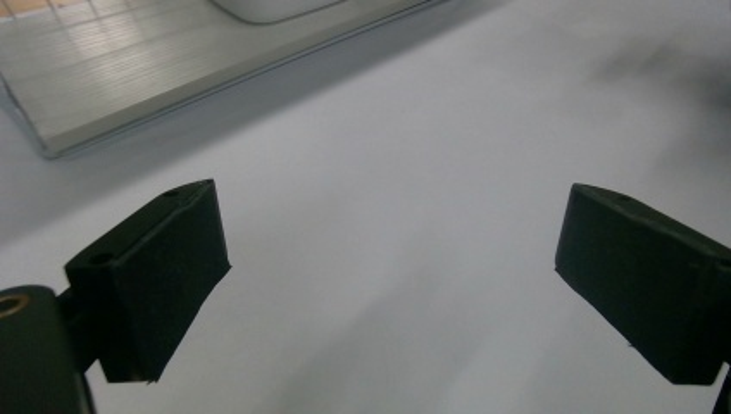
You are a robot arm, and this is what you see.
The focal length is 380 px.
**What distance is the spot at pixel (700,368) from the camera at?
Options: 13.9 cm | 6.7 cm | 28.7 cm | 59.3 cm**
6.7 cm

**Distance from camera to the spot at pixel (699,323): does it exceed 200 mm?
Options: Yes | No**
No

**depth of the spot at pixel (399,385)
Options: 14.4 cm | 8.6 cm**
14.4 cm

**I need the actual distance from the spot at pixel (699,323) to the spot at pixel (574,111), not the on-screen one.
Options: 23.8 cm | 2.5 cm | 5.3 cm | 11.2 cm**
23.8 cm

